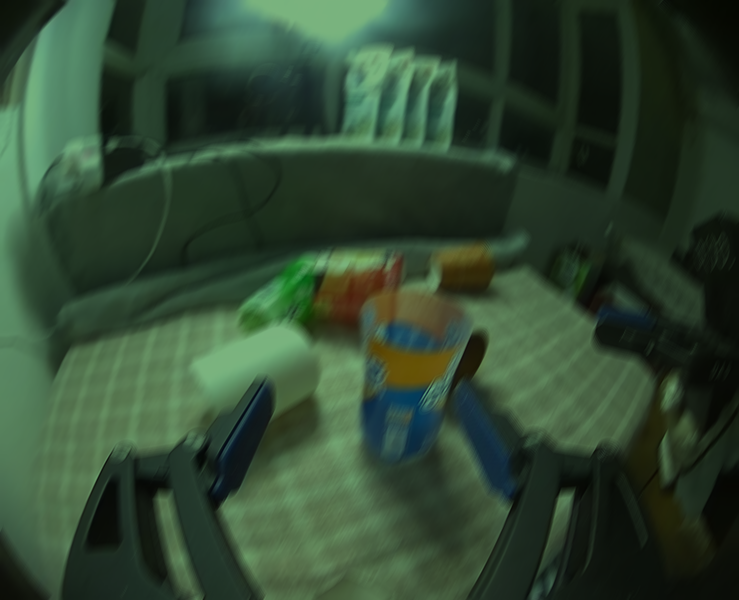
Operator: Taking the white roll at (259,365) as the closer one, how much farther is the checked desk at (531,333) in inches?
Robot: 5.9 inches
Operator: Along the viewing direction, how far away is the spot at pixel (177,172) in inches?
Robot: 10.6 inches
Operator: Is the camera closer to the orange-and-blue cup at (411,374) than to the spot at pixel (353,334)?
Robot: yes
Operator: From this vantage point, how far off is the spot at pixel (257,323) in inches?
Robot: 10.8 inches
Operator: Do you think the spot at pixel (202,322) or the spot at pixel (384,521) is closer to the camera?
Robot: the spot at pixel (384,521)
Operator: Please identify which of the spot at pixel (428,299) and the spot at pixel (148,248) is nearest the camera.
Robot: the spot at pixel (428,299)
